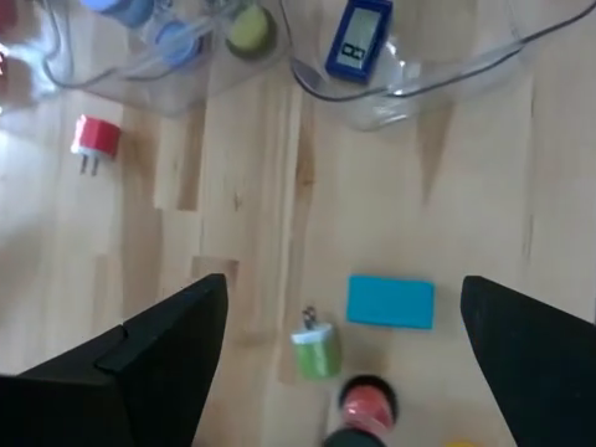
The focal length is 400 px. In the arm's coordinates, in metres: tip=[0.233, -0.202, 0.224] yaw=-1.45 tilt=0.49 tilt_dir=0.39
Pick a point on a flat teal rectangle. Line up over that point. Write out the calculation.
Flat teal rectangle: pixel (390, 302)
Spot straight below the gripper: (355, 283)
Offset right in the picture ≈ 0.026 m
Offset up in the picture ≈ -0.013 m
Picture right, in the arm's axes = (cos(yaw), sin(yaw)) = (cos(-1.45), sin(-1.45)) = (0.121, -0.993)
Picture up, in the arm's axes = (-sin(yaw), cos(yaw)) = (0.993, 0.121)
Move = offset right * picture right + offset up * picture up = 0.026 * (0.121, -0.993) + (-0.013) * (0.993, 0.121) = (-0.010, -0.027) m
Target = tip + move = (0.233, -0.202) + (-0.010, -0.027) = (0.223, -0.229) m
Distance to move = sqrt((-0.010)^2 + (-0.027)^2) = 0.029 m
Lined up before moving (within 0.02 m)? 0.029 >= 0.02, so no
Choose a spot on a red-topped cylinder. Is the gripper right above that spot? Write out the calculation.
Red-topped cylinder: pixel (366, 404)
Spot straight below the gripper: (355, 283)
Offset right in the picture ≈ 0.007 m
Offset up in the picture ≈ -0.086 m
Picture right, in the arm's axes = (cos(yaw), sin(yaw)) = (cos(-1.45), sin(-1.45)) = (0.121, -0.993)
Picture up, in the arm's axes = (-sin(yaw), cos(yaw)) = (0.993, 0.121)
Move = offset right * picture right + offset up * picture up = 0.007 * (0.121, -0.993) + (-0.086) * (0.993, 0.121) = (-0.085, -0.017) m
Target = tip + move = (0.233, -0.202) + (-0.085, -0.017) = (0.148, -0.219) m
Distance to move = sqrt((-0.085)^2 + (-0.017)^2) = 0.087 m
Lined up (within 0.02 m)? 0.087 >= 0.02, so no
